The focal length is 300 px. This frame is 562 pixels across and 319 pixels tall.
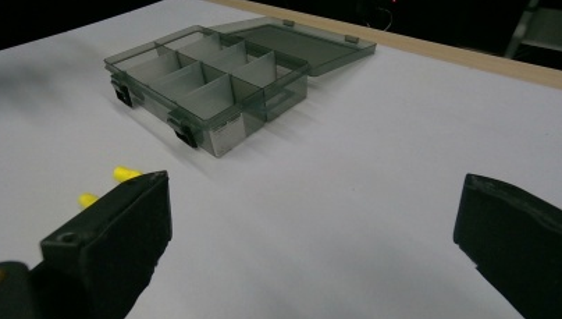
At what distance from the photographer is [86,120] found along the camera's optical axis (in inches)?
13.10

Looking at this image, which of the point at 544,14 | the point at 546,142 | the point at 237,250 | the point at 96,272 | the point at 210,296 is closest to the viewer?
the point at 96,272

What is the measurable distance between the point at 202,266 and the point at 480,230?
16.6 centimetres

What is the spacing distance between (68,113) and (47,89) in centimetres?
8.8

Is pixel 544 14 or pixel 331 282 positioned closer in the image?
pixel 331 282

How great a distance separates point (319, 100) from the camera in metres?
0.32

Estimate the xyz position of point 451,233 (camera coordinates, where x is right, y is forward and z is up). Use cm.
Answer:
(11.2, 19.8, -4.8)

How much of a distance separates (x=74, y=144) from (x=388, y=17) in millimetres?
1464

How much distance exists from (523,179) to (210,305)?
23.9cm

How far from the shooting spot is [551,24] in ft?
4.22

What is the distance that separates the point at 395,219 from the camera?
209 millimetres

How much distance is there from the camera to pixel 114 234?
0.203 ft

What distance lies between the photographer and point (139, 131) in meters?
0.31

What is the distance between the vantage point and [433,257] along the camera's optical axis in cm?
18.7

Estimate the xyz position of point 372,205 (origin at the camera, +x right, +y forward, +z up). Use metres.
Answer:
(0.066, 0.220, -0.033)

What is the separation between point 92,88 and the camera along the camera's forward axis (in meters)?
0.39

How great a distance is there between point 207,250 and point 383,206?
0.13 m

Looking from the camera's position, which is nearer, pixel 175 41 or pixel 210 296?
pixel 210 296

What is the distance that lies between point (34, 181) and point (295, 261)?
245mm

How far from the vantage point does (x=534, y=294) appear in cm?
6.3

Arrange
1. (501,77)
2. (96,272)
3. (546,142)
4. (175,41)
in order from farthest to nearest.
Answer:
(175,41)
(501,77)
(546,142)
(96,272)

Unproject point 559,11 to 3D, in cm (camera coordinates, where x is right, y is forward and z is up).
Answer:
(116.5, 125.4, 61.6)
